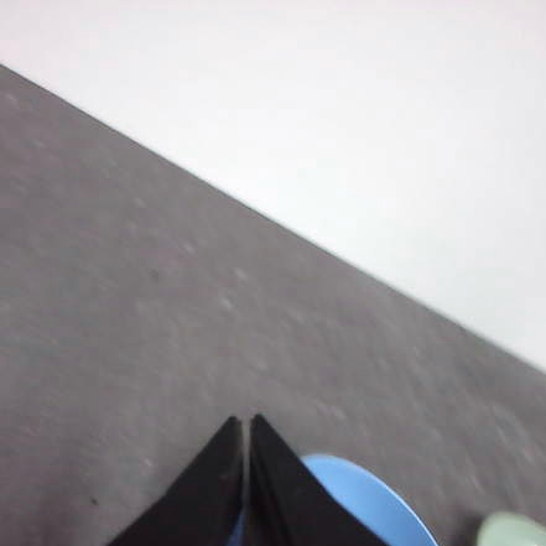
sideways offset of the blue bowl at column 359, row 492 from fingertips: Right: 7.4 centimetres
approach-axis distance from the gripper tips to the blue bowl at column 359, row 492: 20.3 centimetres
hand-cam up/down offset from the tool axis to the blue bowl at column 359, row 492: Down: 18.3 centimetres
